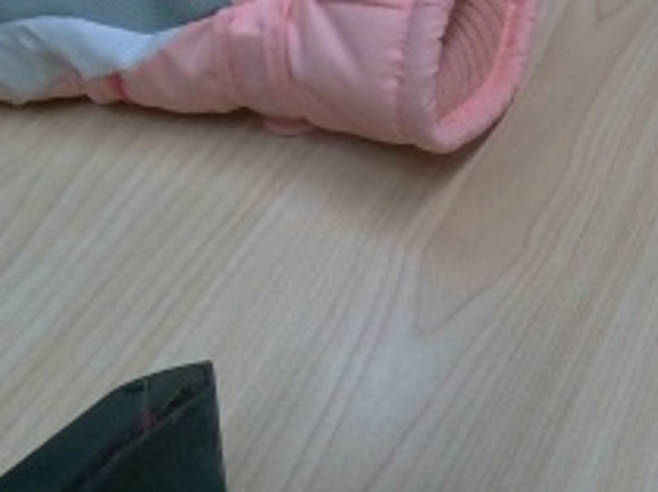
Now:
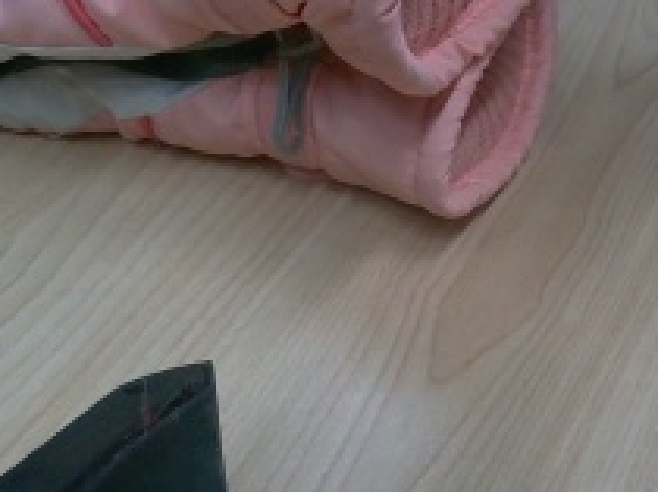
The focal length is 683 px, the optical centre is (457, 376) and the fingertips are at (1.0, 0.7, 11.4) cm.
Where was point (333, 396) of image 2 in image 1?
[316, 353]
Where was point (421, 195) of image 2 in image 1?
[407, 129]
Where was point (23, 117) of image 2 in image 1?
out of view
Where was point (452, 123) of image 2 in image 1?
[432, 44]
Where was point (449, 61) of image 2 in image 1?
out of view
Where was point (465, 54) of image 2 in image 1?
out of view
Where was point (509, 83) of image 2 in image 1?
[489, 11]
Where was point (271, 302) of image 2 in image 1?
[248, 262]
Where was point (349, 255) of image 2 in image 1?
[327, 209]
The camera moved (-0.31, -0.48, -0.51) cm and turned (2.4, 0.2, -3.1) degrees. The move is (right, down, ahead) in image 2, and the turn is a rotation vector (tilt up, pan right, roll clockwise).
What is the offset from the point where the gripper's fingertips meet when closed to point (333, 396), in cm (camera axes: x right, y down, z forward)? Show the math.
In image 1: (316, 353)
Lens distortion: small
Without the rotation = (316, 353) rotated by (-2.4, -0.2, 3.1) degrees = (314, 374)
Parallax in y = 374 - 396 = -22 px
Pixels from centre = 374 - 376 = -2 px
Depth = (focal length * move down - pixels from centre * move ahead) / parallax = (683 * (-0.48) - (-2) * (-0.51)) / (-22) = (-327.84 - 1.02) / (-22) = -328.86 / (-22) = 14.9 cm
Right of the camera = (x - centre x) * depth / focal length = (333 - 457) * 14.9 / 683 = -2.7 cm
Down from the camera = (y - centre y) * depth / focal length = (396 - 376) * 14.9 / 683 = 0.4 cm
Offset = (right, down, depth) - fingertips = (-2.7, 0.4, 14.9) - (1.0, 0.7, 11.4) = (-3.7, -0.3, 3.5) cm
If I closed now, would that point be between the fingertips? no
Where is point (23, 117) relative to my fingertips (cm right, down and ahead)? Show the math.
In image 1: out of view, so can't triangulate
Estimated depth ~ 20.6 cm
Right of the camera ~ -13.3 cm
Down from the camera ~ -7.9 cm
Offset = (right, down, depth) - fingertips = (-13.3, -7.9, 20.6) - (1.0, 0.7, 11.4) = (-14.3, -8.6, 9.2) cm
If I closed now, would that point be between the fingertips? no
